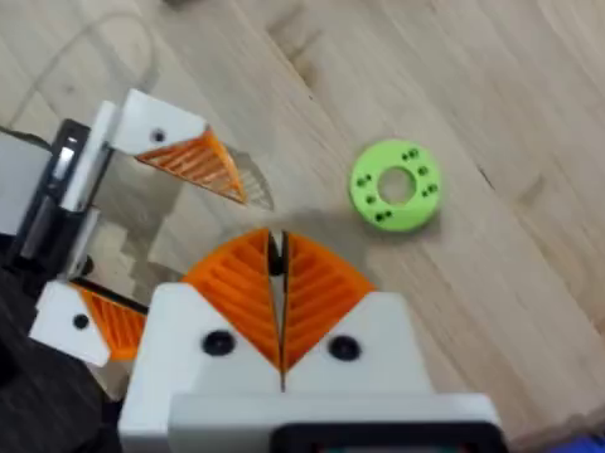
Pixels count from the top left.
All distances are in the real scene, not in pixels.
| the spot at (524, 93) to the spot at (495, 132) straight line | 0.048 metres. |
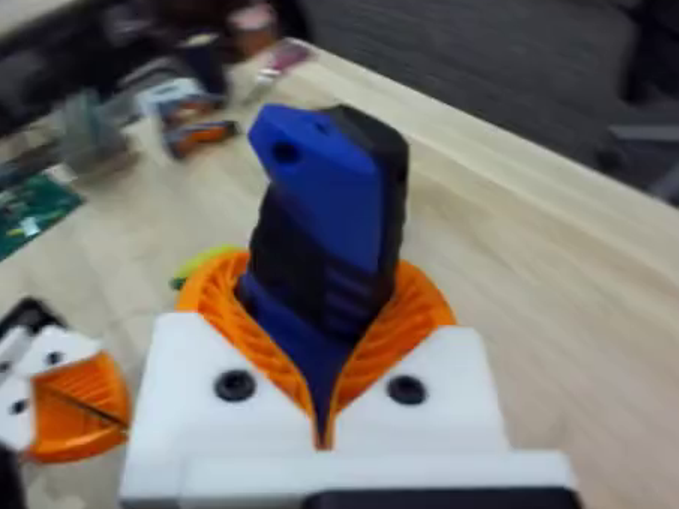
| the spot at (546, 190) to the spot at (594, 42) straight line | 2.373 metres. |
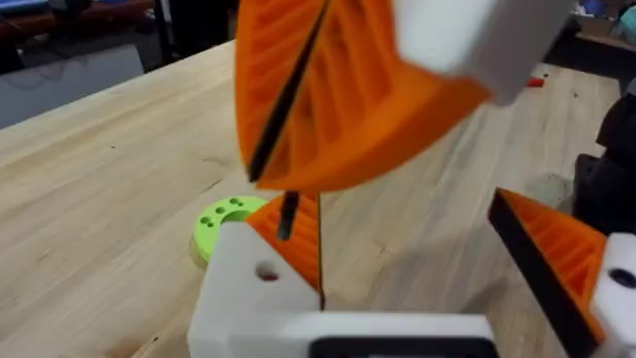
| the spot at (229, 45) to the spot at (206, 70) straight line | 0.139 metres. |
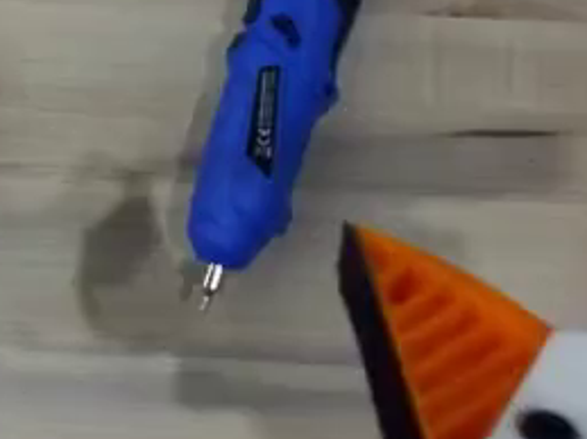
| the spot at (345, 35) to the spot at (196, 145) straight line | 0.092 metres. |
